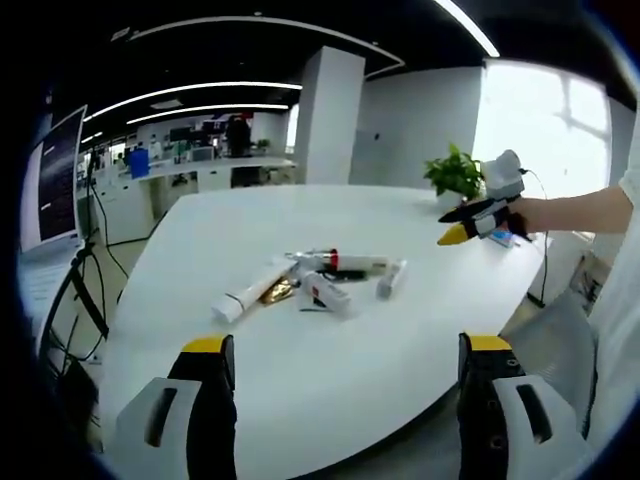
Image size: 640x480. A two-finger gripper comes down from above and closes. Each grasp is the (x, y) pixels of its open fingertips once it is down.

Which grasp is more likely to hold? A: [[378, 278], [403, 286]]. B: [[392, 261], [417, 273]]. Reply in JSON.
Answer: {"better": "A", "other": "off_balance"}

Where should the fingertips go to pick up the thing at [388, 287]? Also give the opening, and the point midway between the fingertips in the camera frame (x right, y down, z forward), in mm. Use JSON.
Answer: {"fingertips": [[382, 274], [404, 284]], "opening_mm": 51, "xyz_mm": [105, 66, 418]}

